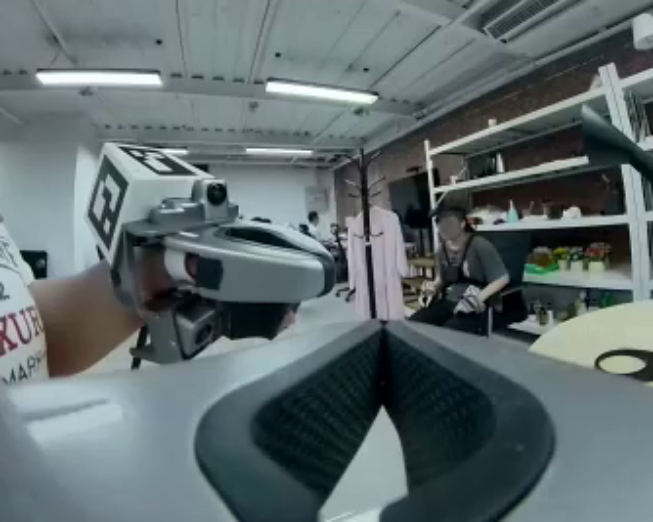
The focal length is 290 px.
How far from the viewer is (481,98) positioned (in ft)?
8.767

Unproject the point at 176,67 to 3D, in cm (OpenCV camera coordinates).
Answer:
(-170.4, -193.7, 262.3)

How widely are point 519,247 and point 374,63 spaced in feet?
7.806

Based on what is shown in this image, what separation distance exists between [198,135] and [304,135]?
1.888 meters

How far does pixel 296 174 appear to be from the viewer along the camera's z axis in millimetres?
5570

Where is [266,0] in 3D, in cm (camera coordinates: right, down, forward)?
(-55.0, -190.2, 169.2)

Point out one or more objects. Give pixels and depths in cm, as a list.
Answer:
- lamp (636, 159): 38.1 cm

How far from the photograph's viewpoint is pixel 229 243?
16.9 centimetres

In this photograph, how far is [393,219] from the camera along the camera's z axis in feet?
7.144

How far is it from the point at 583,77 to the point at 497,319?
2.134 metres

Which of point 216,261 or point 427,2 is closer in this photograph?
point 216,261

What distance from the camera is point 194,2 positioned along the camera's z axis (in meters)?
1.662

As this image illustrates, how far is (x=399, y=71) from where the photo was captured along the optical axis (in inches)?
110.14

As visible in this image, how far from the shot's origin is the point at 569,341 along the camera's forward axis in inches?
27.61

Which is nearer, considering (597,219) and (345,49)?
(597,219)

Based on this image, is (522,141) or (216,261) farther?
(522,141)

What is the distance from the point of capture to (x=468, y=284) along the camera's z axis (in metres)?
1.798

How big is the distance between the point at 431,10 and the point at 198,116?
3.752m
